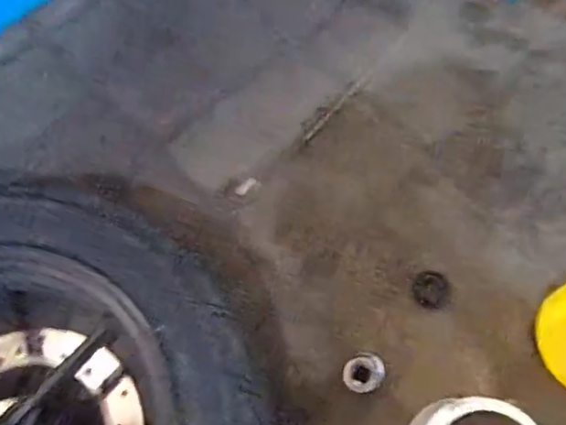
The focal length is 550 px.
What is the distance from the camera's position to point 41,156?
1.901 ft

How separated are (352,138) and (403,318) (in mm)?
197

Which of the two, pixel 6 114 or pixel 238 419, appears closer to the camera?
pixel 238 419

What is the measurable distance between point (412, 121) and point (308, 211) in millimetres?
154

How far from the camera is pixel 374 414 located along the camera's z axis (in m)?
0.493

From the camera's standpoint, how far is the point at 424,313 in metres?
0.526

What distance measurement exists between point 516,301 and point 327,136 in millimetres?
255

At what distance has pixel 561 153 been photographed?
1.878ft

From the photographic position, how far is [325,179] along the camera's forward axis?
22.75 inches

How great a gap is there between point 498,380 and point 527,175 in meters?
0.213

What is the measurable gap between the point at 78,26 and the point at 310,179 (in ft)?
1.085

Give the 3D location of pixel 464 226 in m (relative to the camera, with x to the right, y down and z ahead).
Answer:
(0.185, 0.014, 0.551)

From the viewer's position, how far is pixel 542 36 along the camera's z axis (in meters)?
0.625

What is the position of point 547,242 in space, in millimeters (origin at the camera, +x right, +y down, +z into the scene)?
(268, 30, 544)

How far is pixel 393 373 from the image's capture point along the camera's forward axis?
1.661 ft

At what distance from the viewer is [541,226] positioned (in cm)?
54.9

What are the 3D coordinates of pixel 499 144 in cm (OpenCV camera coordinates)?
(23.3, -7.3, 57.8)

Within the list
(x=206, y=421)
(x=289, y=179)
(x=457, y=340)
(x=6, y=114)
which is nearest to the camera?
(x=206, y=421)

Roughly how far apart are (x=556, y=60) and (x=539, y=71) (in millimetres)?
26

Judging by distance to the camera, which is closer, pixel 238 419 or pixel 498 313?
pixel 238 419

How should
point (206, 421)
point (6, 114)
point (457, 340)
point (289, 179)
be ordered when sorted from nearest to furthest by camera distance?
point (206, 421) < point (457, 340) < point (289, 179) < point (6, 114)

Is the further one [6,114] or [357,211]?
[6,114]

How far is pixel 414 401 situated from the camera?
49.7 cm
